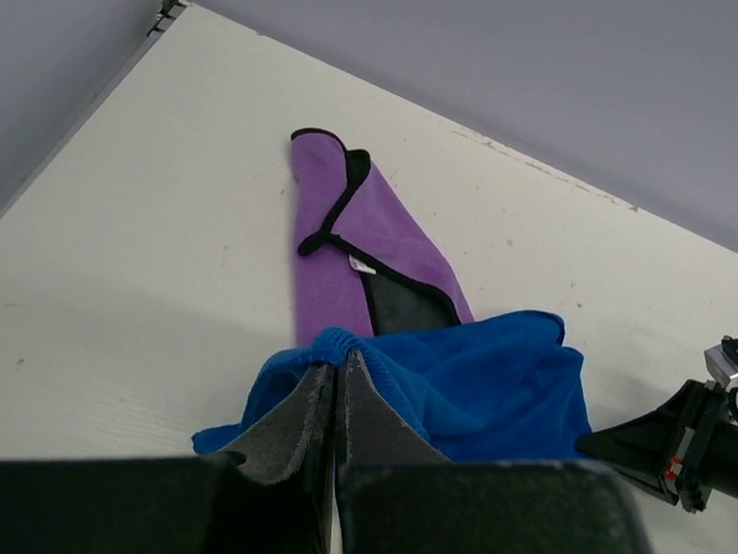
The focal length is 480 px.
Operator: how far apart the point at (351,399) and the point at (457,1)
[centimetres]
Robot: about 55.4 centimeters
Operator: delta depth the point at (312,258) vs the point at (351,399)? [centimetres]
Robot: about 36.6 centimeters
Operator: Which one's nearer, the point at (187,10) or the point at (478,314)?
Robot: the point at (478,314)
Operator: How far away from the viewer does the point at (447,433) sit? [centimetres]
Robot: about 40.6 centimeters
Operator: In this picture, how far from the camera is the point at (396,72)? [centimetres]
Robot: about 62.0 centimeters
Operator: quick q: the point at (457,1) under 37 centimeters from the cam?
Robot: no
